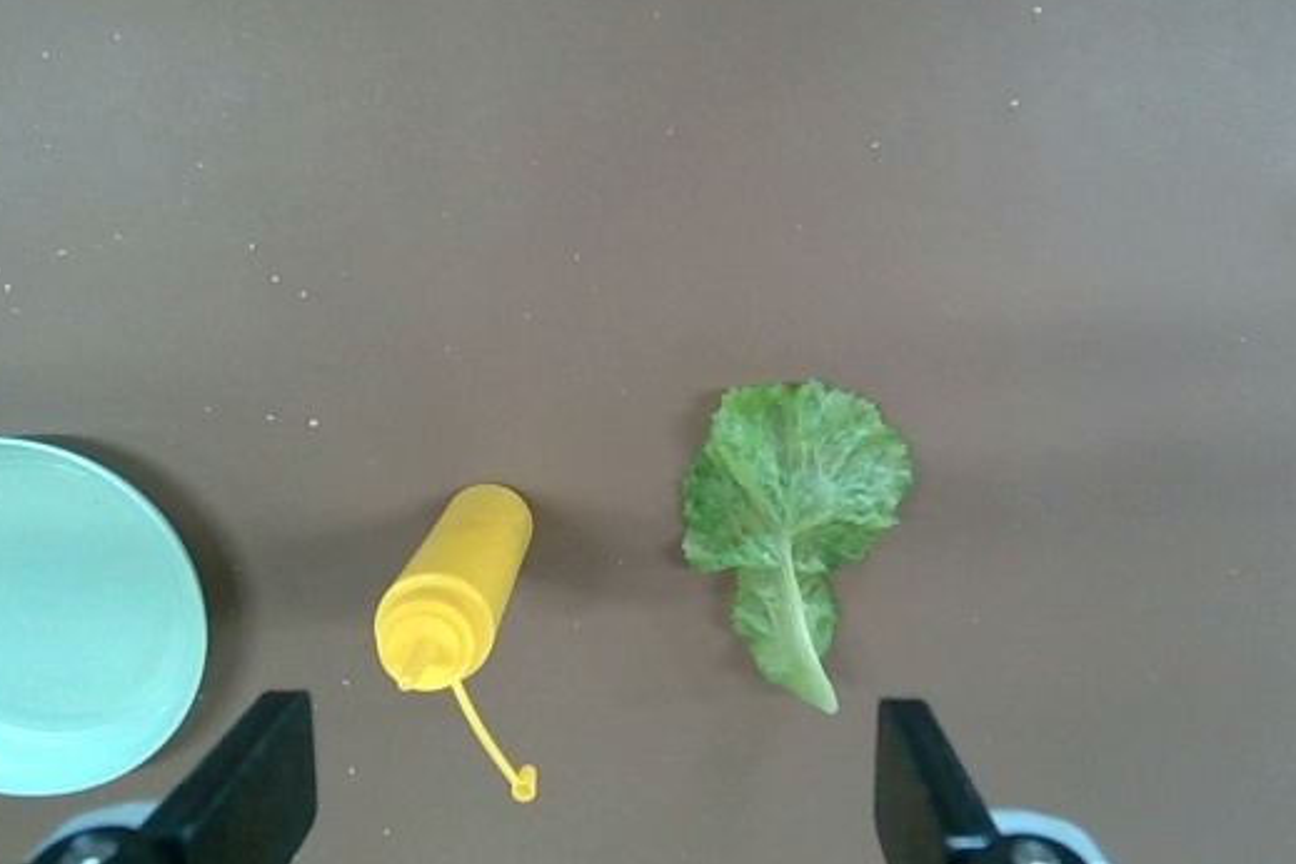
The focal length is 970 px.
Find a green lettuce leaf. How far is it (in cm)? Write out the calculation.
Position in the image: (795, 493)
Edges: (745, 640), (829, 387)
Size in pixels = √((829 − 745)² + (640 − 387)²) = 267 px
Real size ≈ 14.2 cm
Depth = focal length × real size / size in pixels = 970 × 14.2 / 267 = 51.6 cm
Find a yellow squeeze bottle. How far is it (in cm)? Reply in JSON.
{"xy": [458, 583], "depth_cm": 38.0}
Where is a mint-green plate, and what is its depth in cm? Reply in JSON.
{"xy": [13, 615], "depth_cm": 52.1}
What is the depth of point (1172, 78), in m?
0.48
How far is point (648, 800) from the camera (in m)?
0.55
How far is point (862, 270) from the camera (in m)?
0.50
